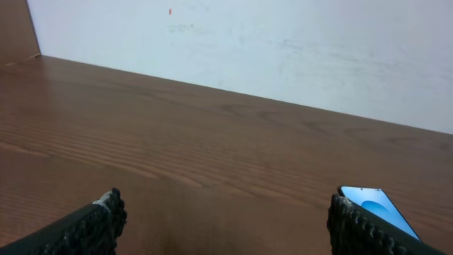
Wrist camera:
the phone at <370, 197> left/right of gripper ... right
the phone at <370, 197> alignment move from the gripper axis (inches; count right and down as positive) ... (8.4, 6.8)
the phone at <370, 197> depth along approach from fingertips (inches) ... 7.5
